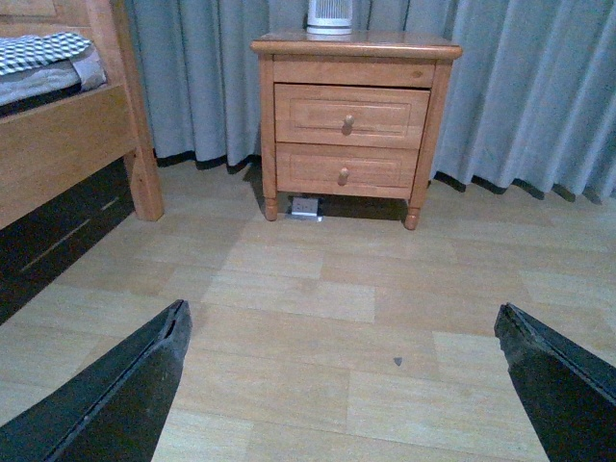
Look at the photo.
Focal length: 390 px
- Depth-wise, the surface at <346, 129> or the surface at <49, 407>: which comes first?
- the surface at <49, 407>
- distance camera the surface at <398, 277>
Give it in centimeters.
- 94.4 cm
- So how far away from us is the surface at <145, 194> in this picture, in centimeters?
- 107.8 cm
